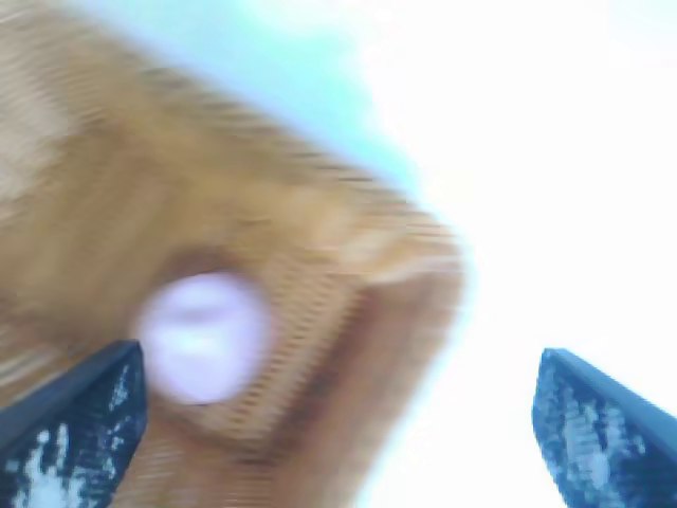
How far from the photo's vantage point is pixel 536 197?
299 millimetres

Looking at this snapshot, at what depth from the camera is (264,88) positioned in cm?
29.4

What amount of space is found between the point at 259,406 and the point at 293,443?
25 mm

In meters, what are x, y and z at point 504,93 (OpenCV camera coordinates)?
(0.089, -0.082, 0.301)

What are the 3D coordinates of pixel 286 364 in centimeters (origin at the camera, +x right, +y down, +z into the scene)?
(-2.9, 6.3, 28.0)

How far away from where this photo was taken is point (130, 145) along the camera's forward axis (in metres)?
0.286

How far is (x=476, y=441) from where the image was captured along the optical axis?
11.47 inches

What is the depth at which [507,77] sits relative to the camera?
30.1 centimetres

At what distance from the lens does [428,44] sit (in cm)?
30.0

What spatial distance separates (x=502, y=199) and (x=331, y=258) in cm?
10.0

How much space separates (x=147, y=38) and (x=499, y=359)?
256 millimetres

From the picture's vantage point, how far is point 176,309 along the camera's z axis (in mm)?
279

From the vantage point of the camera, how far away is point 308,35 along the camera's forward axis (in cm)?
29.7

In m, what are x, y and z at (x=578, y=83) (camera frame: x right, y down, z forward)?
(0.131, -0.088, 0.303)

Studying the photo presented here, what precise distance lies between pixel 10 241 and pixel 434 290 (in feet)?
0.712

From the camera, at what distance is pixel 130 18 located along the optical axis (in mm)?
294

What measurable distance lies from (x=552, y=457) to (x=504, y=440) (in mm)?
193

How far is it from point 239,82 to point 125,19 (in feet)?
0.227
